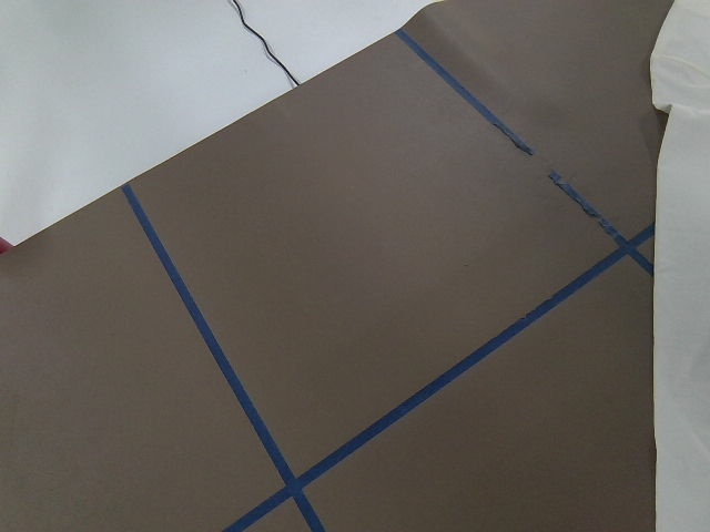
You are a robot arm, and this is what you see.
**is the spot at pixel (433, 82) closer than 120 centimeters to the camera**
Yes

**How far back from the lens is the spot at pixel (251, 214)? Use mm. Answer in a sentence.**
Measured from the camera, the spot at pixel (251, 214) is 580 millimeters away.

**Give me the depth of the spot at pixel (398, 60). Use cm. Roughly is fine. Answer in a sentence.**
The z-distance from the camera to the spot at pixel (398, 60) is 66 centimeters.

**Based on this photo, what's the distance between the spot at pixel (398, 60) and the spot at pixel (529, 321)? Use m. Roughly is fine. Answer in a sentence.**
A string stretched from the spot at pixel (398, 60) to the spot at pixel (529, 321) would measure 0.37 meters.

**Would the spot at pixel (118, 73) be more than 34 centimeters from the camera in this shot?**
Yes

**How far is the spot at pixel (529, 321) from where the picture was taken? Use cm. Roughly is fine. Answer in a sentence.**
In this image, the depth of the spot at pixel (529, 321) is roughly 50 centimeters.

